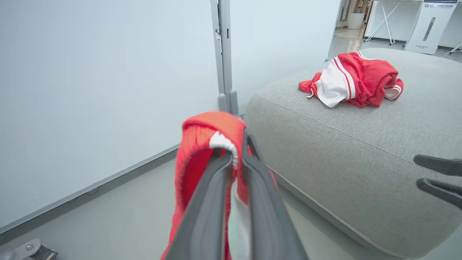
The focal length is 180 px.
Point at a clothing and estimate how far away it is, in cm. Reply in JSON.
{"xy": [356, 80], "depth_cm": 39.2}
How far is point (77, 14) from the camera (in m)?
0.41
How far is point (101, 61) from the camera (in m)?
0.48
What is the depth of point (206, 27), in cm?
63.9
